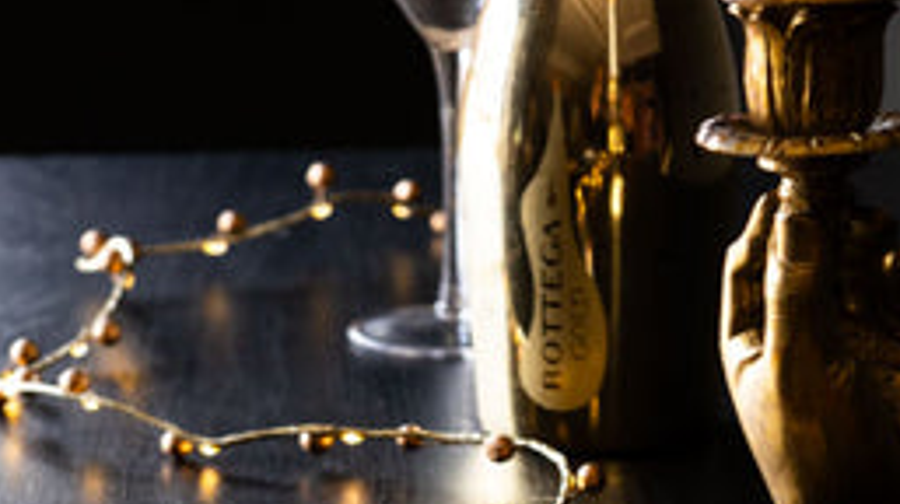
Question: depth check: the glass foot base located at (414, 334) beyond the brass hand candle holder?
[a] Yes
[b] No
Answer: a

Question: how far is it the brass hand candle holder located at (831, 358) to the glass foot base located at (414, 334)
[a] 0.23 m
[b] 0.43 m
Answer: b

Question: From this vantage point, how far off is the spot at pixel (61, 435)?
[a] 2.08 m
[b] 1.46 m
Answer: b

